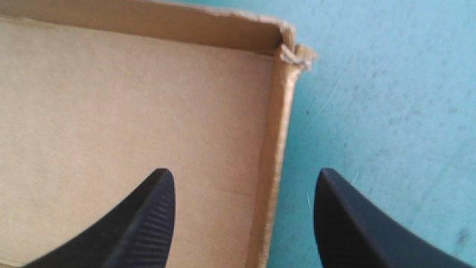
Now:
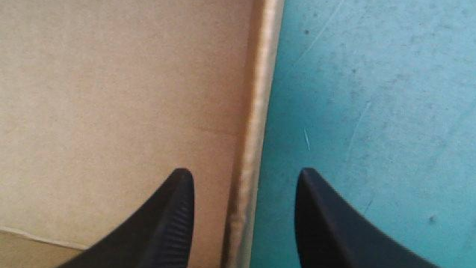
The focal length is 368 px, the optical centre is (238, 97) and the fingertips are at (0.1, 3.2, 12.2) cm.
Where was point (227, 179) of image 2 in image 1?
[243, 233]
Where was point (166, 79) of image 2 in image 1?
[194, 147]
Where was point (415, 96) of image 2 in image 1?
[394, 167]
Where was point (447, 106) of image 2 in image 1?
[419, 177]
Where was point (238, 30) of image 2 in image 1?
[254, 109]
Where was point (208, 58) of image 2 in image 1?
[229, 130]
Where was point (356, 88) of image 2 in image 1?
[347, 159]
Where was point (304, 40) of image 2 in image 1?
[305, 119]
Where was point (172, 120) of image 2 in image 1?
[199, 181]
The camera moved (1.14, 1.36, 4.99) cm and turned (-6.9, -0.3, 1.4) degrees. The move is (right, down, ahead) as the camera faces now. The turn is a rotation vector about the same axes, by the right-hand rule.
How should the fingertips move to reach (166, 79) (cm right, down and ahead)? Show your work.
In image 1: (194, 147)
Lens distortion: small
Corrected for the turn = (194, 147) rotated by (6.9, 0.3, -1.4) degrees = (197, 103)
Disparity in x = 197 - 166 = 31 px
Pixels from centre = 197 - 238 = -41 px
Depth = (focal length · move right - pixels from centre · move ahead) / disparity = (368 · 1.14 - (-41) · 4.99) / 31 = (419.52 - (-204.59)) / 31 = 624.11 / 31 = 20.1 cm
Right of the camera = (x - centre x) · depth / focal length = (166 - 238) · 20.1 / 368 = -3.9 cm
Down from the camera = (y - centre y) · depth / focal length = (79 - 97) · 20.1 / 368 = -1.0 cm
From the fingertips = (right, down, depth) - fingertips = (-3.9, -1.0, 20.1) - (0.1, 3.2, 12.2) = (-4.0, -4.2, 7.9) cm
Is that point where the fingertips would close? no
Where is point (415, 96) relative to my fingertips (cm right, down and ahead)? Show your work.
In image 1: (394, 167)
Lens distortion: small
Corrected for the turn = (394, 167) rotated by (6.9, 0.3, -1.4) degrees = (395, 118)
Disparity in y = 118 - 96 = 22 px
Pixels from centre = 118 - 97 = 21 px
Depth = (focal length · move down - pixels from centre · move ahead) / disparity = (368 · 1.36 - 21 · 4.99) / 22 = (500.48 - 104.79) / 22 = 395.69 / 22 = 18.0 cm
Right of the camera = (x - centre x) · depth / focal length = (415 - 238) · 18.0 / 368 = 8.7 cm
Down from the camera = (y - centre y) · depth / focal length = (96 - 97) · 18.0 / 368 = 0.0 cm
From the fingertips = (right, down, depth) - fingertips = (8.7, 0.0, 18.0) - (0.1, 3.2, 12.2) = (8.6, -3.2, 5.8) cm
Is that point where the fingertips would close? no
